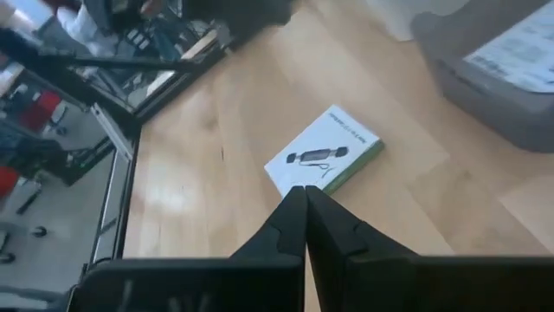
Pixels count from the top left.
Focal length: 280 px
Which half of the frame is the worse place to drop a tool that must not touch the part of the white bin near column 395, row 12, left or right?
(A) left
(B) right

B

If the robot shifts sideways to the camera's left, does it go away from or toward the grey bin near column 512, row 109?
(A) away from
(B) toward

A

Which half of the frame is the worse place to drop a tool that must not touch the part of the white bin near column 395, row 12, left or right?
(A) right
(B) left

A

